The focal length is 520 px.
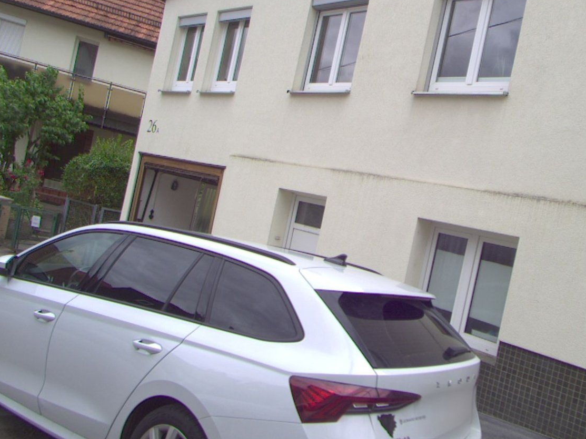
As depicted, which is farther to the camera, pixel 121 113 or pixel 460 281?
pixel 121 113

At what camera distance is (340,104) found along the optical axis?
23.3 feet

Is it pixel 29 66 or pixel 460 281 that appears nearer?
pixel 460 281

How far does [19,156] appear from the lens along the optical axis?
20.0m

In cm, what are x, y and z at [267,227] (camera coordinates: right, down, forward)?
(-35, 12, 781)

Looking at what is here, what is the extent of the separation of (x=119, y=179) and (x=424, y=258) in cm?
836

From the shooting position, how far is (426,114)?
19.7ft

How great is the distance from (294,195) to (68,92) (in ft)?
41.0

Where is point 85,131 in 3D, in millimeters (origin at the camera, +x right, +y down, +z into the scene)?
(-6363, -2639, 17674)

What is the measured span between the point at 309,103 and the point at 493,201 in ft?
10.8

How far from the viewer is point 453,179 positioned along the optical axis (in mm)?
5654

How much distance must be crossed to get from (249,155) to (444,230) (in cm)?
365

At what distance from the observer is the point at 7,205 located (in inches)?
559

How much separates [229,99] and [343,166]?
3029mm

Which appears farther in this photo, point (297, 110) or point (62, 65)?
point (62, 65)

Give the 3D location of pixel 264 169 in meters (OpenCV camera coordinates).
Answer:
(-0.41, -0.73, 8.08)

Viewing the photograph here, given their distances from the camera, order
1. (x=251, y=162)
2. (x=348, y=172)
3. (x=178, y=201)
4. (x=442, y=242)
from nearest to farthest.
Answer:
(x=442, y=242) → (x=348, y=172) → (x=251, y=162) → (x=178, y=201)

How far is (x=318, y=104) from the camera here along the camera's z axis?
743 centimetres

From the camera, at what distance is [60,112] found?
16530 mm

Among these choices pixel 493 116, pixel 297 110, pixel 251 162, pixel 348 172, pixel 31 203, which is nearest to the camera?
pixel 493 116

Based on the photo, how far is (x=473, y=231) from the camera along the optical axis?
566 cm

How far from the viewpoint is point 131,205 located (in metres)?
11.1

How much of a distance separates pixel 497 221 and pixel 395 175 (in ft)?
4.98
